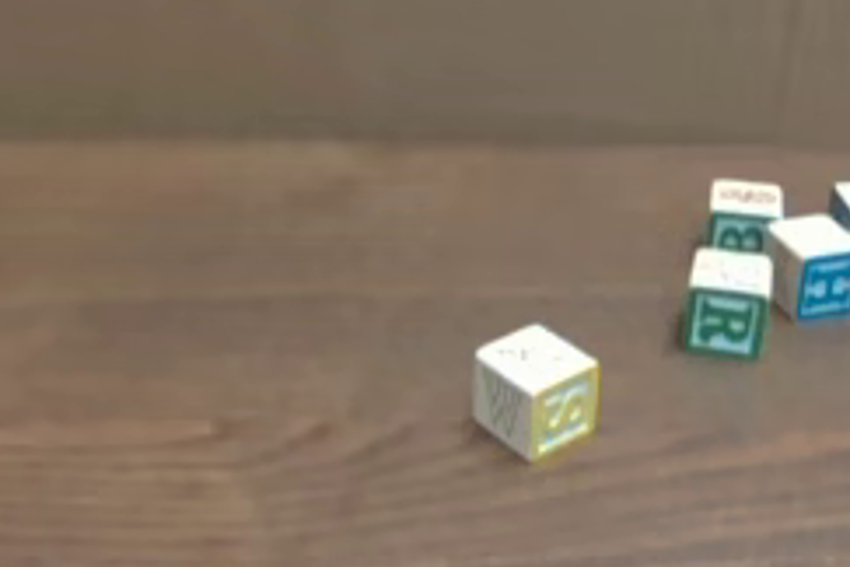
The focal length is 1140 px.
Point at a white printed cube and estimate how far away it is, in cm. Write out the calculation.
Pixel: (529, 365)
Endpoints: (536, 327), (536, 460)
Span in pixels = 460 − 327 = 133 px
Physical span ≈ 4.6 cm
Distance from the camera = focal length × physical span ÷ span in pixels = 1140 × 4.6 ÷ 133 = 39.4 cm
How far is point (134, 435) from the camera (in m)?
0.400
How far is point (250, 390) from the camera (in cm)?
42.3
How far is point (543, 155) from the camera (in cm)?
60.7
